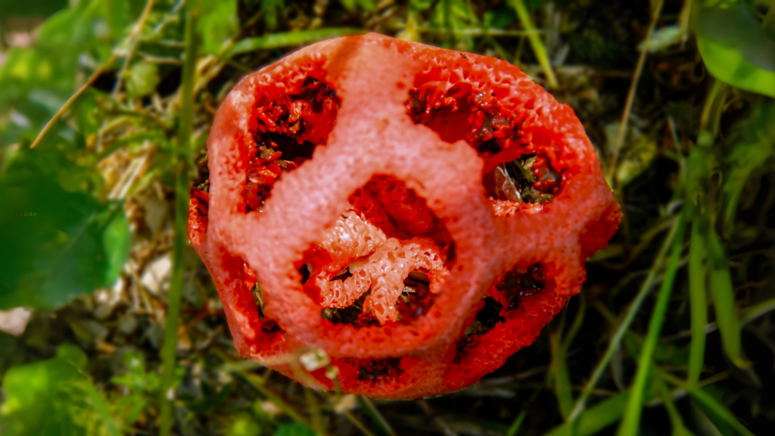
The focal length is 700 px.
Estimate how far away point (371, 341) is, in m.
0.130
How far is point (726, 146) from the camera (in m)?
0.172
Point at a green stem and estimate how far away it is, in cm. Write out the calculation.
Position in the image: (652, 337)
Opposite edges: (626, 435), (685, 210)
Size in the image = √((685 - 626)² + (435 - 210)²) = 233 px
True size ≈ 6.0 cm
Depth = focal length × true size / size in the image = 700 × 6.0 / 233 = 18.0 cm
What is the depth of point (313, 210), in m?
0.123
